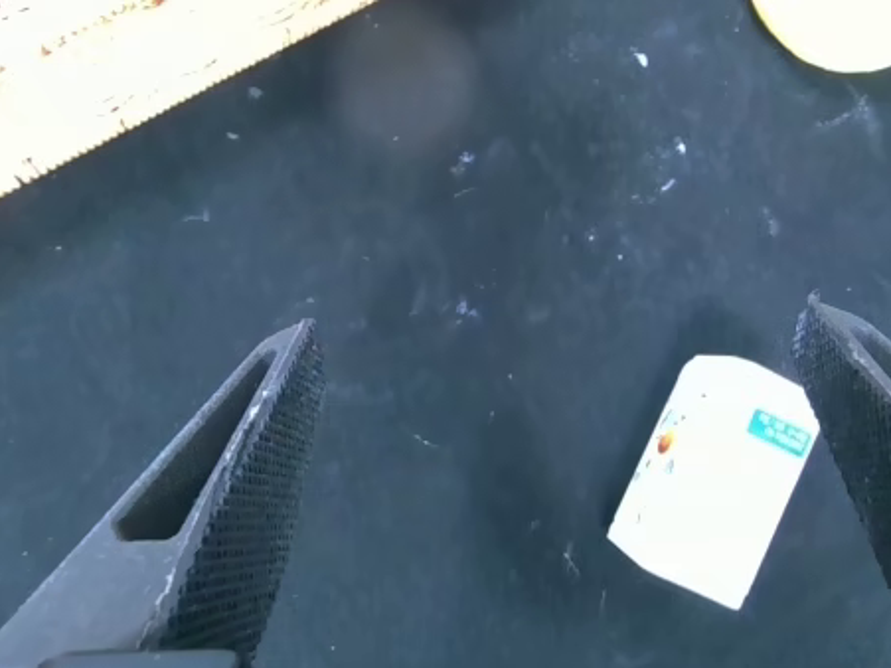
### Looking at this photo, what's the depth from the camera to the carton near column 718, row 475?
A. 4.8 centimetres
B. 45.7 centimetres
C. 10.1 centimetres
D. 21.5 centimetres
D. 21.5 centimetres

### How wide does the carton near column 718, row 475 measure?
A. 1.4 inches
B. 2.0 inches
B. 2.0 inches

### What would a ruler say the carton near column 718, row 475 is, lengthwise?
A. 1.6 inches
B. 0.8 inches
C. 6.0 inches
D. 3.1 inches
D. 3.1 inches

